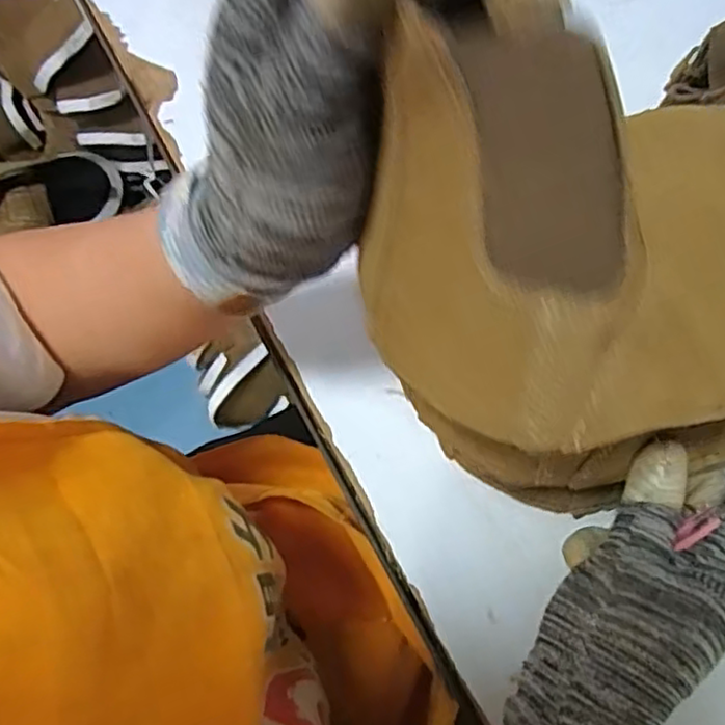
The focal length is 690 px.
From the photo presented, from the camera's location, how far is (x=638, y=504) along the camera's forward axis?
0.905 feet

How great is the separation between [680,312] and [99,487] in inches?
9.01

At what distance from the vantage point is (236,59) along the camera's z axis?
217 millimetres

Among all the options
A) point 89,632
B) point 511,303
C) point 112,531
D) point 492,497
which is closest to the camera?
point 511,303

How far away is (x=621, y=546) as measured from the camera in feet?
0.843

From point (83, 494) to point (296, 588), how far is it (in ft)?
0.636

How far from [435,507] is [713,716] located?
16.1cm

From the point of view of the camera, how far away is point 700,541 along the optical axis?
10.59 inches

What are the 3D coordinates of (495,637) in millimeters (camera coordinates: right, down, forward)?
(65, 131, 328)

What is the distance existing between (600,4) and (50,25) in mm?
1068

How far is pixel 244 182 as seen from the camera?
22.9 centimetres

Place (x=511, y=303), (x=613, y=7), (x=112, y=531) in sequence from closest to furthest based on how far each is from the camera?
(x=511, y=303), (x=112, y=531), (x=613, y=7)

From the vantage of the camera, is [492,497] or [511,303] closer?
[511,303]

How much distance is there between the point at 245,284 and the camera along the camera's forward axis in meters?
0.276

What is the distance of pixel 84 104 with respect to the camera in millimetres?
1227

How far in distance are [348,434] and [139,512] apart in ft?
0.427

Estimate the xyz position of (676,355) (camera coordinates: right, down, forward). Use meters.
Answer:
(0.112, -0.002, 0.236)

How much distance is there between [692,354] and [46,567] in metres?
0.226

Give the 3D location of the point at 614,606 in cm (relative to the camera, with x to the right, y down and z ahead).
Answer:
(9.3, 8.9, 24.6)

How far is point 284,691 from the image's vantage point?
0.318m

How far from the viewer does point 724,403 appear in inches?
9.47

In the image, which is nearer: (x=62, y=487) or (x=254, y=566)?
(x=62, y=487)

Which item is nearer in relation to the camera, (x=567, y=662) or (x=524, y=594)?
(x=567, y=662)
